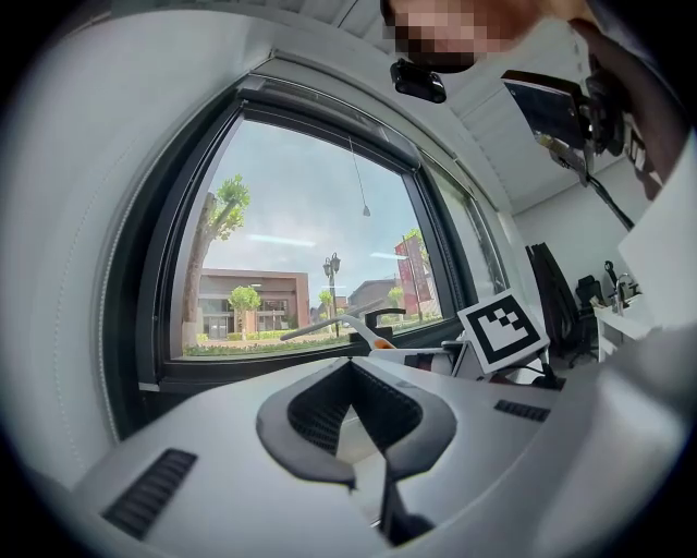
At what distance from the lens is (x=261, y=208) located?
0.37m

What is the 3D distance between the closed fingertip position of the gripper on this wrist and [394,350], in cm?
8.7

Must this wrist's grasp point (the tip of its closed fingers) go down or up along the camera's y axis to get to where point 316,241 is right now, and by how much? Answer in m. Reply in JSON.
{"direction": "up", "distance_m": 0.150}

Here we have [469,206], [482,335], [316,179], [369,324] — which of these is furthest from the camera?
[469,206]

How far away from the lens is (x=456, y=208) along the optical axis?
161.5 cm

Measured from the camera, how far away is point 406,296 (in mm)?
543

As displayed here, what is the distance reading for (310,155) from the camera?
49.7cm

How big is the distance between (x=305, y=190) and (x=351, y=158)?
31.3cm

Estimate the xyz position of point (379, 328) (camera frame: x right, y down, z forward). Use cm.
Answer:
(6.9, 12.2, 38.0)

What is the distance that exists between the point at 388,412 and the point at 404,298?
494 millimetres

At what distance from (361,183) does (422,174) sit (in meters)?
0.38

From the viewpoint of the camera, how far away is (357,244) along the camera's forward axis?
497 mm

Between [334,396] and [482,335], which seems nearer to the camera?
[334,396]

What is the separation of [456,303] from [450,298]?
0.03m

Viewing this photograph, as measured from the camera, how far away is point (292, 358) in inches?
9.97

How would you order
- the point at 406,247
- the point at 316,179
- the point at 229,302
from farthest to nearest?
the point at 406,247 > the point at 316,179 > the point at 229,302

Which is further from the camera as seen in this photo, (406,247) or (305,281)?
(406,247)

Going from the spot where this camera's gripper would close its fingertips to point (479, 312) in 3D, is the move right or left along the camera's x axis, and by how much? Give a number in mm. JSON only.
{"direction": "right", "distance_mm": 114}

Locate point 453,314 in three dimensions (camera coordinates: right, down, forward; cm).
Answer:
(39.4, 14.1, 56.5)

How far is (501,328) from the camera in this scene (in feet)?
0.36

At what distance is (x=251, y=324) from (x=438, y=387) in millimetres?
344

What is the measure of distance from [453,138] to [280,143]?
1.71 meters

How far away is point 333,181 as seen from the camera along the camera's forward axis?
1.696ft

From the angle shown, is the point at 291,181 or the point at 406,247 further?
the point at 406,247

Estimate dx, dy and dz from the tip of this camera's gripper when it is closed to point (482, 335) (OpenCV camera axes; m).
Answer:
(0.108, -0.003, 0.008)

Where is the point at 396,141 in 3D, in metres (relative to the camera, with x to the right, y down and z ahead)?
(0.289, -0.857, 0.839)

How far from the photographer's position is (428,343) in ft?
1.30
